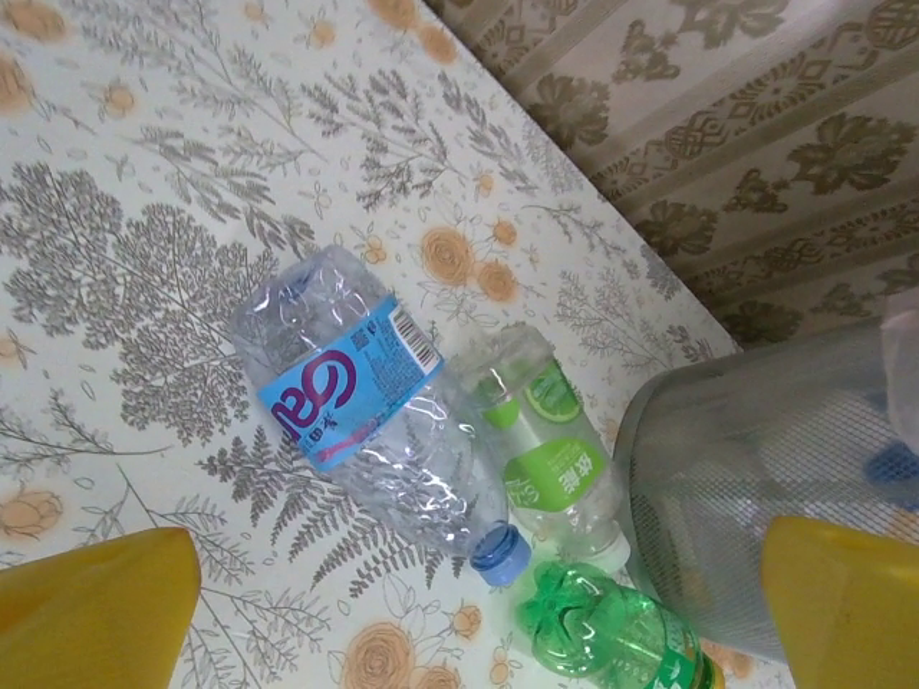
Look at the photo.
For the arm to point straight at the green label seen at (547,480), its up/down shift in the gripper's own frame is 5.1 inches down.
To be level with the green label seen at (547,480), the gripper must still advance 6.9 inches.
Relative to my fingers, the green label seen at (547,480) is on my right.
